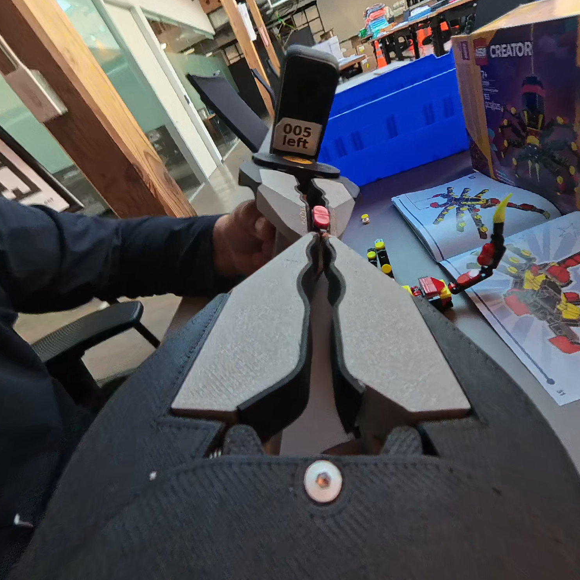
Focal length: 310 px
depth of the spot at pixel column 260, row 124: 135 cm
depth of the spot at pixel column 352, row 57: 257 cm
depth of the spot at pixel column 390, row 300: 9 cm
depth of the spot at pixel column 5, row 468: 31 cm
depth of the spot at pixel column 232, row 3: 407 cm
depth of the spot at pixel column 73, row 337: 56 cm
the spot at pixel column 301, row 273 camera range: 11 cm
